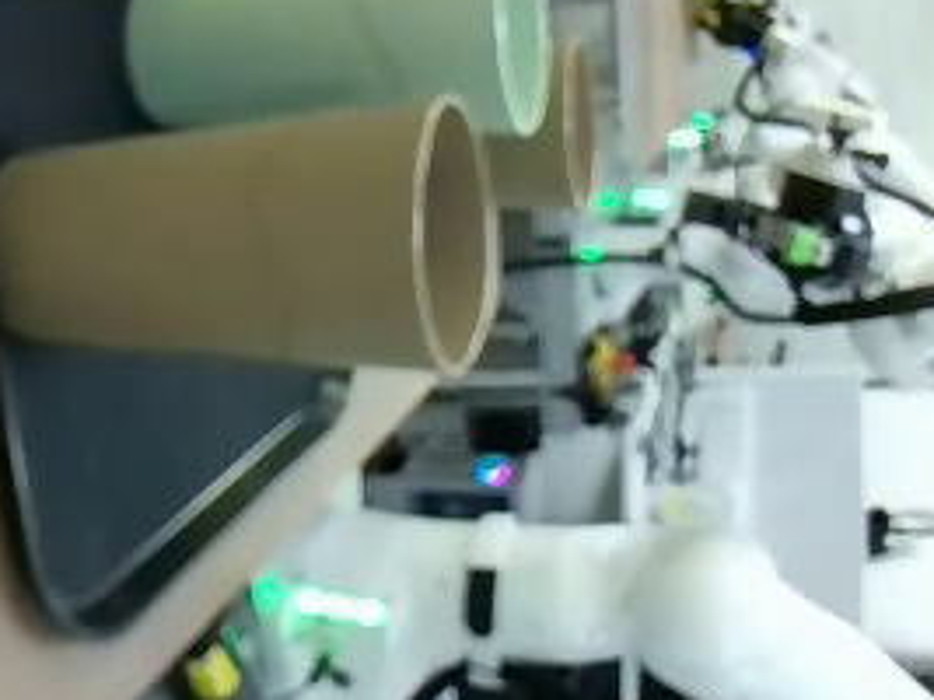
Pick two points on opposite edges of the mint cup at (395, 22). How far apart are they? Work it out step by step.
Physical span ≈ 17.2 cm
Edges: (127, 22), (547, 22)
Span in the image = 547 − 127 = 420 px
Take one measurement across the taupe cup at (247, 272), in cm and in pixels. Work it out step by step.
Physical span ≈ 7.1 cm
Edges: (229, 129), (258, 358)
Span in the image = √((258 − 229)² + (358 − 129)²) = 231 px
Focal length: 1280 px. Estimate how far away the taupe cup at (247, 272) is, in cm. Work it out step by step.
Depth = focal length × physical span ÷ span in the image = 1280 × 7.1 ÷ 231 = 39.3 cm
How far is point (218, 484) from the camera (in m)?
0.596
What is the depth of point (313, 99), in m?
0.487
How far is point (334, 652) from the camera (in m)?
1.004
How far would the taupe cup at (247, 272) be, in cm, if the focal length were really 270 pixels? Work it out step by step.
Depth = focal length × physical span ÷ span in the image = 270 × 7.1 ÷ 231 = 8.3 cm
